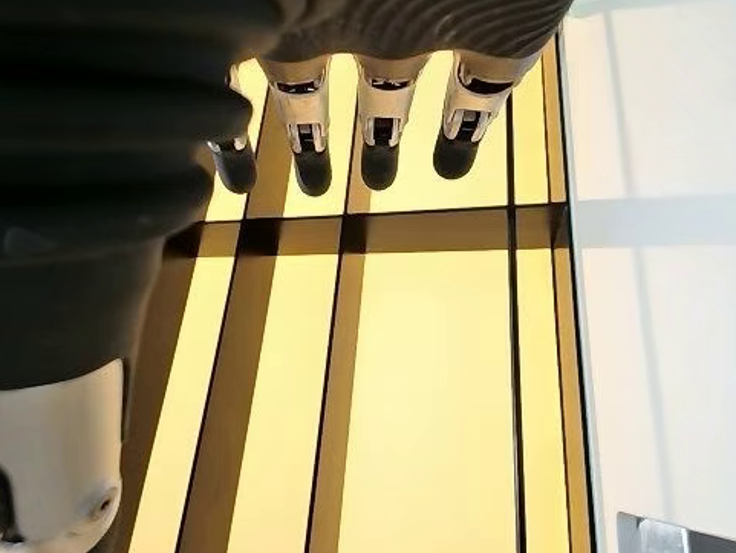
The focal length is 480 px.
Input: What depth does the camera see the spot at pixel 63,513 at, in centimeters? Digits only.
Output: 7.0
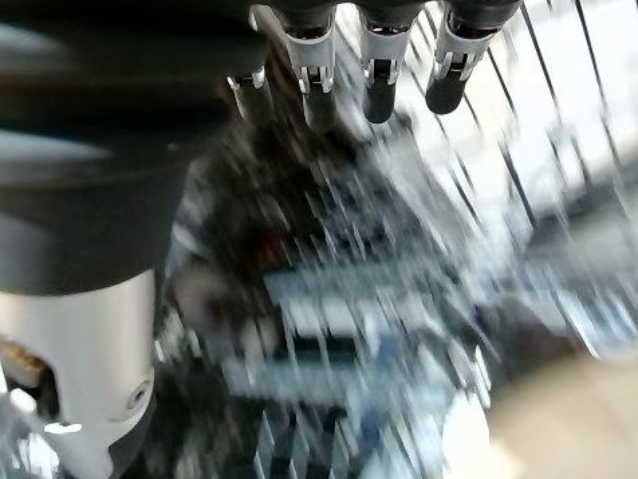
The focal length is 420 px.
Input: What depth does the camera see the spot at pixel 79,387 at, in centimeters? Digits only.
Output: 7.3
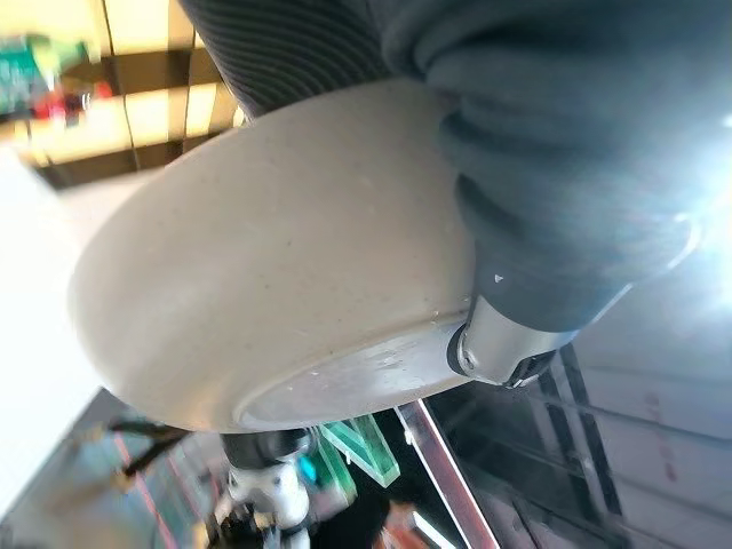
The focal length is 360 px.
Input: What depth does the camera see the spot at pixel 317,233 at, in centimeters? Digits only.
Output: 9.3
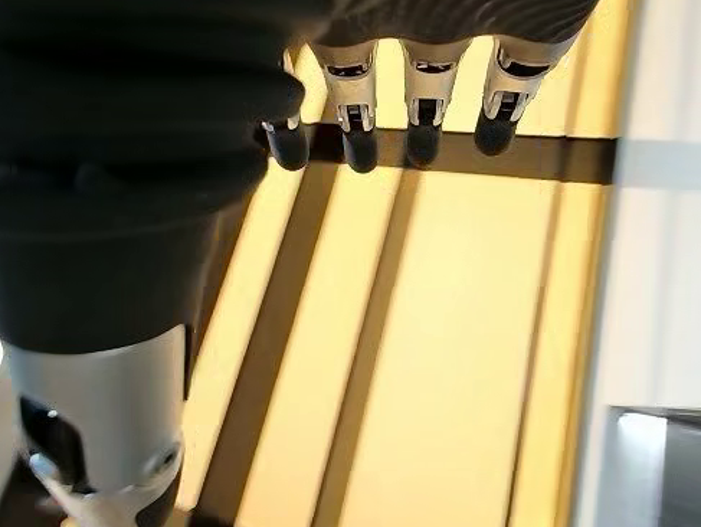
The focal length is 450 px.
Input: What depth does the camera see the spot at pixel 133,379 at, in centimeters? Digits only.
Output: 6.8
